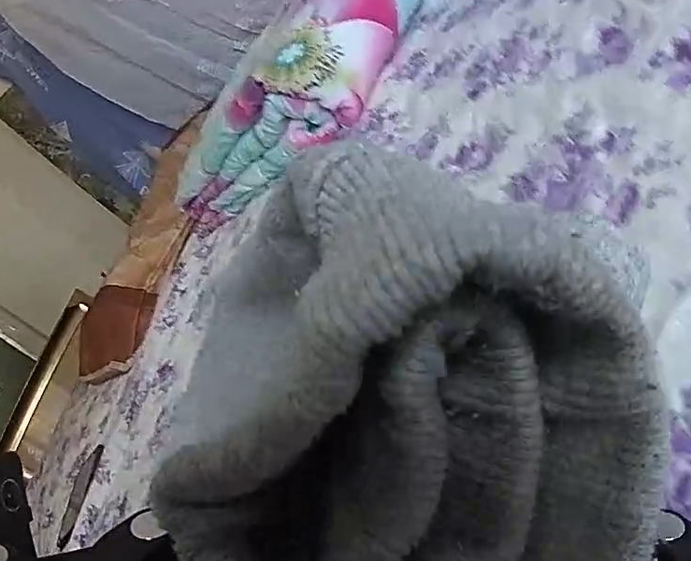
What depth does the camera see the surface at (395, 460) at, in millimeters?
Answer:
Around 64mm.
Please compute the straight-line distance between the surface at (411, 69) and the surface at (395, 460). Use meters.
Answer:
My estimate is 0.517m.
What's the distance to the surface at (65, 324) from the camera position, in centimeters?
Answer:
Somewhere near 173.2cm.
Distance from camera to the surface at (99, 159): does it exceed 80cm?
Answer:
yes
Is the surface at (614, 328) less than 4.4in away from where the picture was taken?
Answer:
yes
